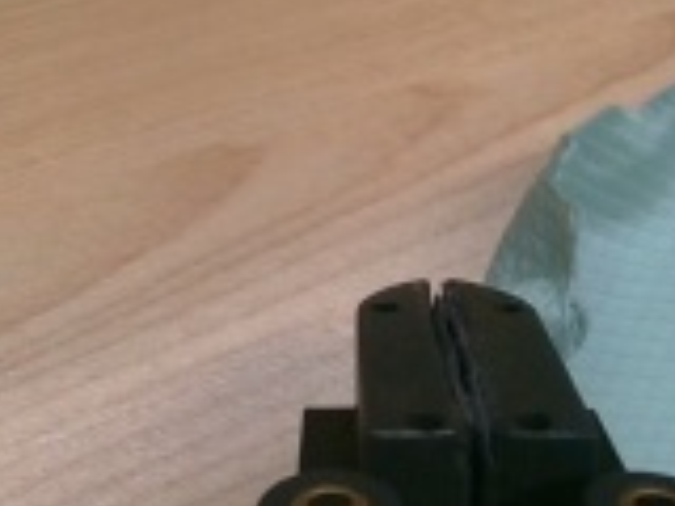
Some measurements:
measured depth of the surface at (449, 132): 150 mm
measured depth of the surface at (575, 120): 154 mm
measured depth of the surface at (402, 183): 144 mm
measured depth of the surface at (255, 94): 150 mm
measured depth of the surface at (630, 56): 163 mm
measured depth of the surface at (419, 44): 159 mm
